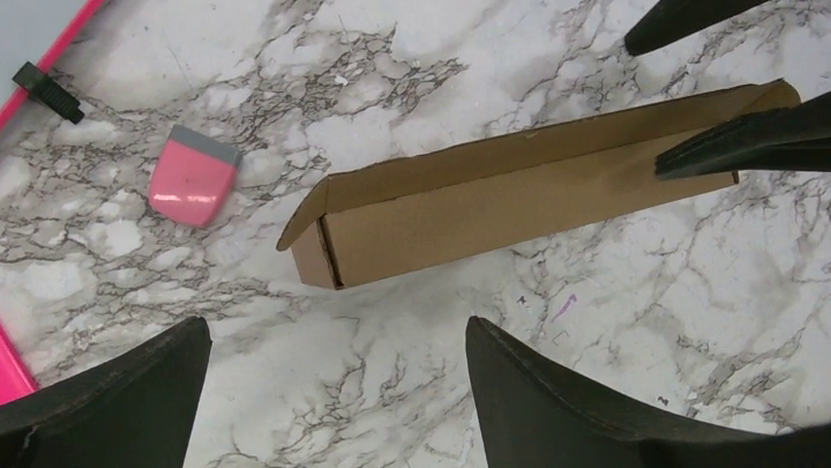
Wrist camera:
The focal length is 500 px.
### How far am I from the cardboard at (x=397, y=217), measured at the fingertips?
6.3 centimeters.

